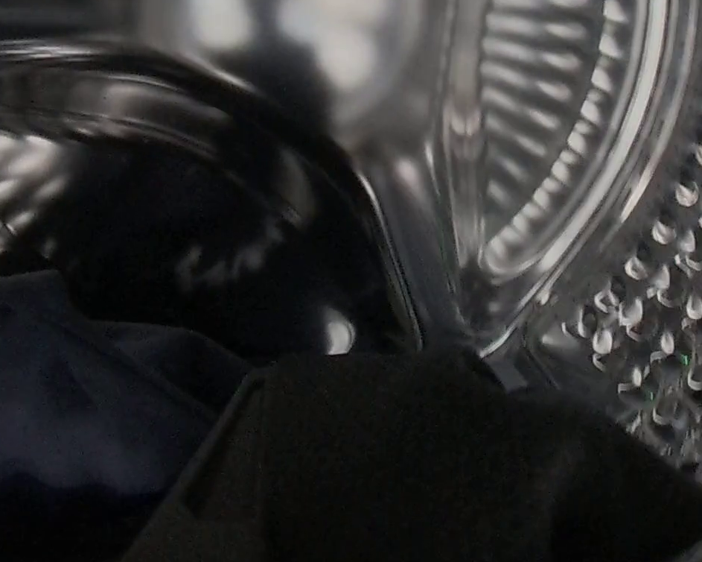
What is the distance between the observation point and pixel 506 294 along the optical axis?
26.4 cm

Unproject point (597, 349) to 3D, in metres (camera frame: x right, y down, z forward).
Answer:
(0.162, 0.052, 0.247)

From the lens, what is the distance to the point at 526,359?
282mm

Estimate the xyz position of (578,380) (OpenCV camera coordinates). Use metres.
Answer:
(0.152, 0.072, 0.253)

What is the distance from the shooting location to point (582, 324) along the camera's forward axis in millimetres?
257

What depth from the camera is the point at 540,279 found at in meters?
0.270

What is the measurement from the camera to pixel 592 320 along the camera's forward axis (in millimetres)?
250

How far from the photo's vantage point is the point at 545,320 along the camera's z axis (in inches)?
11.02

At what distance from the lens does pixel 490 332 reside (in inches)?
10.75

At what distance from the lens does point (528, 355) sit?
284 mm

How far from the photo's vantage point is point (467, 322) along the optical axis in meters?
0.260
